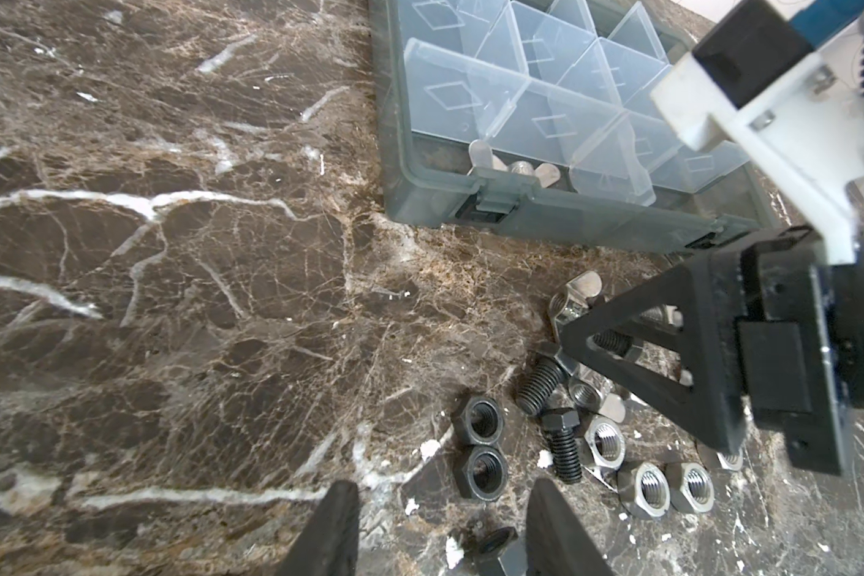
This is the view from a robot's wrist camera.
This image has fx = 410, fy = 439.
If the robot collected items in top-down order as shown in the photo, which of the black nut at (500, 559) or the black hex-head screw at (557, 421) would be collected later? The black nut
If the camera image were mistakenly flipped horizontally, would the black hex-head screw at (557, 421) appear to the right or left of the gripper? Left
